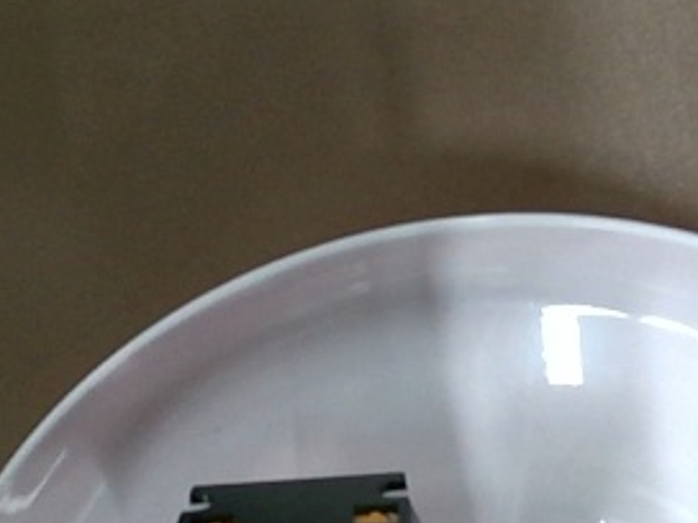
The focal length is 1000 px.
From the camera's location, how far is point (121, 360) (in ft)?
0.46

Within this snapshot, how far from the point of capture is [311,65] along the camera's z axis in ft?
0.49

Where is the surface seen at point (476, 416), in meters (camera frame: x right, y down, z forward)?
(0.020, 0.024, 0.154)

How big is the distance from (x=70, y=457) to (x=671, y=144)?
0.10m

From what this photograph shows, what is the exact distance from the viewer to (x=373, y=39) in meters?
0.15

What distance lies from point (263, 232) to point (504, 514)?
5.9 centimetres

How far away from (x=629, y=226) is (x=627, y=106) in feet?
0.07

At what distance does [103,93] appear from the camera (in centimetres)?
15.3

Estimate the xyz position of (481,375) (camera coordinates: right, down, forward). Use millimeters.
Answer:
(21, 18, 153)

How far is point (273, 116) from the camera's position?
152 mm

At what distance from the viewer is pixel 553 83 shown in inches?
5.88

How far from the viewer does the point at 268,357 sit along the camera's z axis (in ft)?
0.50

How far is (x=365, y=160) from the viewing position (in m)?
0.15

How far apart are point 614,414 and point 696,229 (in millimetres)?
31

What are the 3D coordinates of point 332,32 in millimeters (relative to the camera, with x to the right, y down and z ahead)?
(-2, -34, 150)

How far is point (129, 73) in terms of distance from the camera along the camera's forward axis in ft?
0.50

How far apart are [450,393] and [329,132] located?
0.146 ft

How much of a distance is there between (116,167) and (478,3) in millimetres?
60
